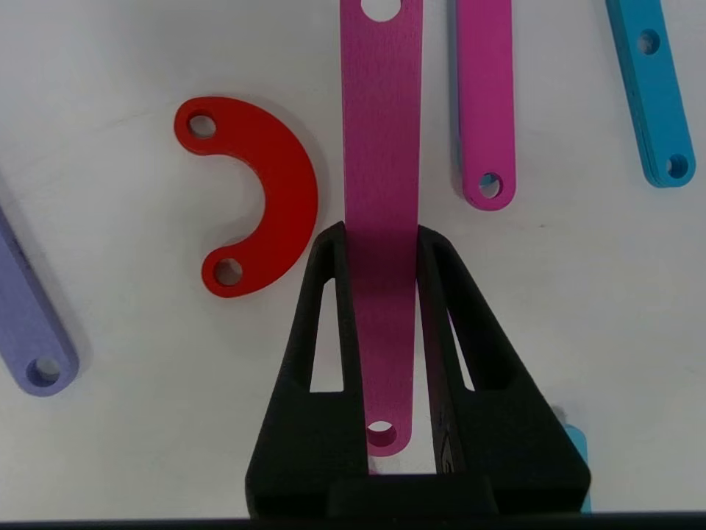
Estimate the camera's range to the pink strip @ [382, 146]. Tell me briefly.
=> Looks like 11.4 centimeters.
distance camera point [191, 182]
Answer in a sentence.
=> It's about 16.5 centimeters away.
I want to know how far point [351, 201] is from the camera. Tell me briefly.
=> 11.9 centimeters, roughly.
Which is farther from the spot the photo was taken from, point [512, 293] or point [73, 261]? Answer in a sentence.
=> Point [512, 293] is farther.
